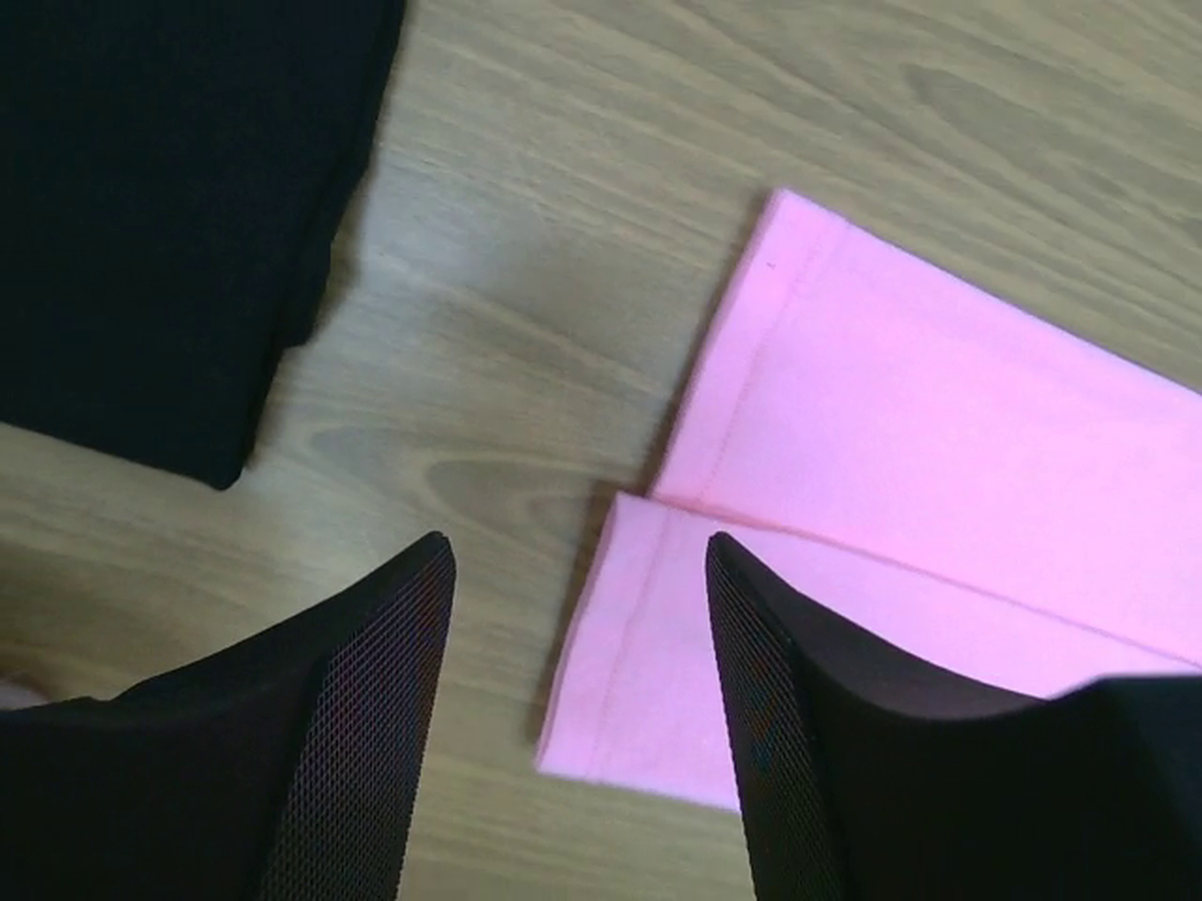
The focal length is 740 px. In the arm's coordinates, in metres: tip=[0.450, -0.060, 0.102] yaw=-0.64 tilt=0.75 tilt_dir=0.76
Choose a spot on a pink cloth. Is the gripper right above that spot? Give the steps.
Pink cloth: pixel (970, 479)
Spot straight below the gripper: (545, 468)
Error right in the picture ≈ 0.150 m
Error up in the picture ≈ -0.009 m
Picture right, in the arm's axes = (cos(yaw), sin(yaw)) = (cos(-0.64), sin(-0.64)) = (0.802, -0.597)
Picture up, in the arm's axes = (-sin(yaw), cos(yaw)) = (0.597, 0.802)
Move = error right * picture right + error up * picture up = 0.150 * (0.802, -0.597) + (-0.009) * (0.597, 0.802) = (0.115, -0.097) m
Target = tip + move = (0.450, -0.060) + (0.115, -0.097) = (0.565, -0.157) m
Length of the move = sqrt(0.115^2 + (-0.097)^2) = 0.150 m
Lined up (within 0.02 m)? 0.150 >= 0.02, so no
